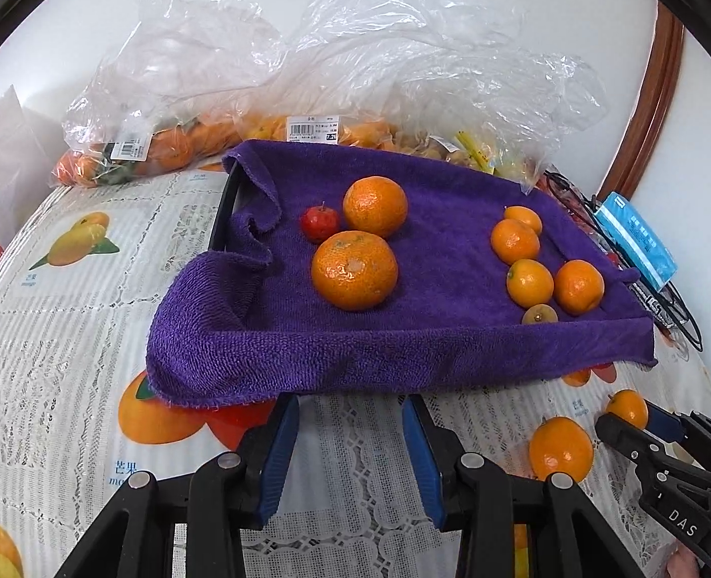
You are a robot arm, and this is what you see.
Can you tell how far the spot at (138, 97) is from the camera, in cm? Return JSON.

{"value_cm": 17.6}

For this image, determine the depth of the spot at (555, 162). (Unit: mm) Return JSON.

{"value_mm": 488}

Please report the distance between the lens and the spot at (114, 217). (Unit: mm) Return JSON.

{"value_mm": 189}

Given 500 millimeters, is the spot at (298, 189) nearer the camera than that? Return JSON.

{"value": true}

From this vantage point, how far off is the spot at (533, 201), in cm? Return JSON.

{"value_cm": 30.8}

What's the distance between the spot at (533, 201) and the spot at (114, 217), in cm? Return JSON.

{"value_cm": 41.7}

